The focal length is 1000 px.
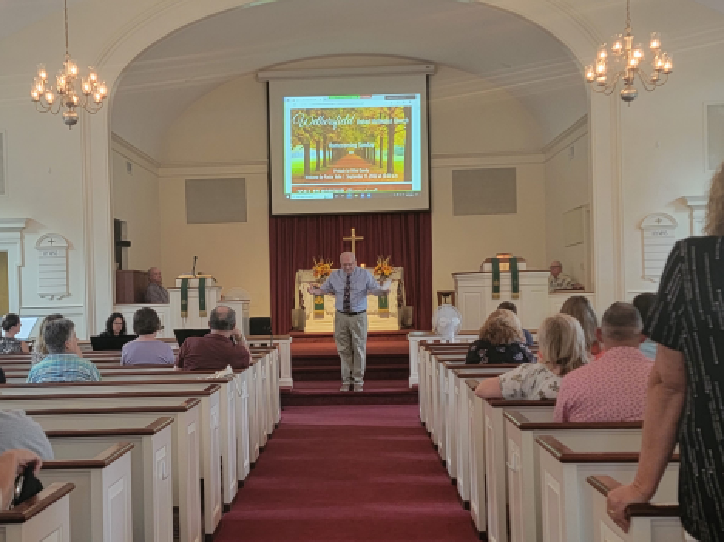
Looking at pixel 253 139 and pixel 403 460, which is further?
pixel 253 139

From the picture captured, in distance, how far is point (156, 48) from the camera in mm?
13618

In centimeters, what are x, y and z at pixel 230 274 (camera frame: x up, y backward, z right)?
(-5, -1751, -232)

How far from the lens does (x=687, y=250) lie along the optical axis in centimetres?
179

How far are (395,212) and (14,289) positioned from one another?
7.16m

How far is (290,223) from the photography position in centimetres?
1739

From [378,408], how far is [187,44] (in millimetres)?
7054

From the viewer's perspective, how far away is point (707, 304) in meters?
1.75

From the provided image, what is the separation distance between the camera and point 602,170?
12442 millimetres

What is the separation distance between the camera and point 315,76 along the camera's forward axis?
16.8 meters

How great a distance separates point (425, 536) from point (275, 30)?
37.0 feet

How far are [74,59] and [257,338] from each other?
454cm

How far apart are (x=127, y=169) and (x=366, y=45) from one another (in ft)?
14.2

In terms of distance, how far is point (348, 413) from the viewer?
9.28 m

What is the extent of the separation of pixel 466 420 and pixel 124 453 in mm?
2460

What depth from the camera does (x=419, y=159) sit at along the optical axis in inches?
651

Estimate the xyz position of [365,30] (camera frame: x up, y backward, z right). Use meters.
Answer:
(3.65, -15.33, 0.03)

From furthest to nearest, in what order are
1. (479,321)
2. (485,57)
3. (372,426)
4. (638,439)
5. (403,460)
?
1. (485,57)
2. (479,321)
3. (372,426)
4. (403,460)
5. (638,439)

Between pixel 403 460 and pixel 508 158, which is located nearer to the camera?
pixel 403 460

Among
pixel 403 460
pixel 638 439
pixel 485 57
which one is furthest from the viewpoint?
pixel 485 57

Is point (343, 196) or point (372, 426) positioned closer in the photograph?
point (372, 426)

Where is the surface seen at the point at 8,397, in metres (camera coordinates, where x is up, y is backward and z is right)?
(-0.56, -4.32, -1.57)

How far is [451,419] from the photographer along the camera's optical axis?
19.5 ft
